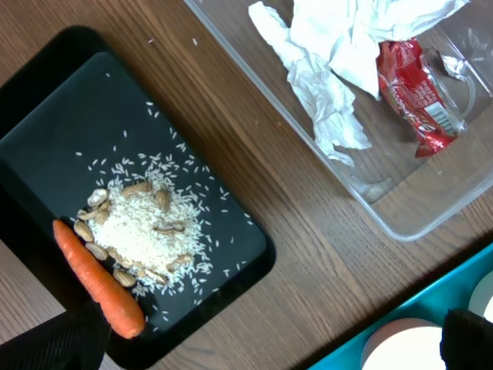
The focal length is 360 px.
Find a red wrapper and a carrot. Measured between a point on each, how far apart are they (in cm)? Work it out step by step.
Red wrapper: pixel (408, 87), depth ≈ 31.0 cm
Carrot: pixel (120, 308), depth ≈ 32.6 cm
Difference in the image plane ≈ 32.9 cm
Depth difference = 32.6 - 31.0 = 1.6 cm
Total distance = √(difference in the image plane² + depth difference²) = √(32.9² + 1.6²) = 32.9 cm
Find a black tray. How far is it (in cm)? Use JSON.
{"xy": [62, 110], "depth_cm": 33.1}
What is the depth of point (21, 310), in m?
0.358
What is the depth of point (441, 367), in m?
0.305
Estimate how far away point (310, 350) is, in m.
0.360
